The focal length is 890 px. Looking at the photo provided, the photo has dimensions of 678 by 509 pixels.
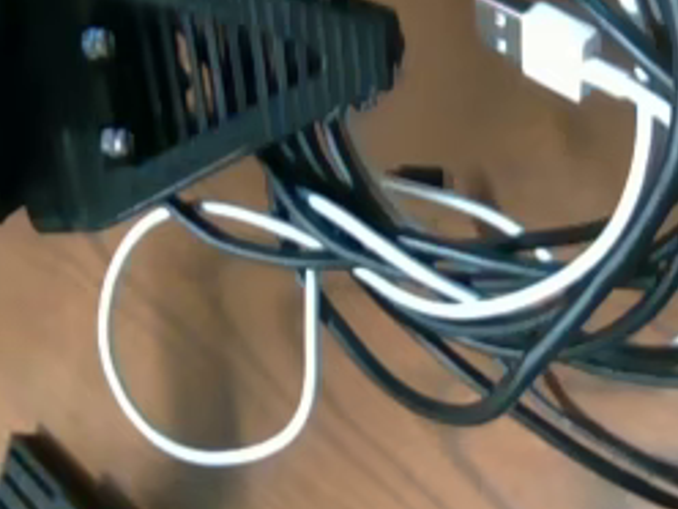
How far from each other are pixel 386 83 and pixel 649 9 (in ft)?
0.192

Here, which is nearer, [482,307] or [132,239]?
[482,307]

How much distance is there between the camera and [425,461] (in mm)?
387

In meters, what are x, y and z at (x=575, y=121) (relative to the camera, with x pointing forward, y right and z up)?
(0.366, 0.097, 0.054)

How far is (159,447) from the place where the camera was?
542 millimetres

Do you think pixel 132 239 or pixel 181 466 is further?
pixel 132 239

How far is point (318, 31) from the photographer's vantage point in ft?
0.642

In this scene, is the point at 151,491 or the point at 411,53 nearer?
the point at 411,53

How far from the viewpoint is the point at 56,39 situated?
0.628 ft

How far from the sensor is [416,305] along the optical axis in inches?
8.29

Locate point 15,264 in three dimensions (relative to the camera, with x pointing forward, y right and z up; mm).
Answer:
(748, -266, -9)

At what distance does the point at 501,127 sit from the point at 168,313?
10.31 inches

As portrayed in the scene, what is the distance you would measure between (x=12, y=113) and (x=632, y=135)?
237 millimetres

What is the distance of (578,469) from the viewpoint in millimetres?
331

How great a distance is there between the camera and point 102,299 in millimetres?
615

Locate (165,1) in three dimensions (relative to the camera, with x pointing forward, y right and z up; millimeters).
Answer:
(192, -36, 52)

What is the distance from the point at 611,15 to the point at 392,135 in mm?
279

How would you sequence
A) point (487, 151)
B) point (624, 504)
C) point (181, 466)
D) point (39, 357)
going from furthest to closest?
point (39, 357)
point (181, 466)
point (487, 151)
point (624, 504)

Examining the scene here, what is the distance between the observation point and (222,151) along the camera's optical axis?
20.3 cm

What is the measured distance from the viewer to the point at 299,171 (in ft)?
0.712

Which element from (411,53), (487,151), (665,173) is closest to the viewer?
(665,173)

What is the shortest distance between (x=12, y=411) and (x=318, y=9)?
0.594m

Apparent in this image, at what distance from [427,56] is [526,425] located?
0.188m
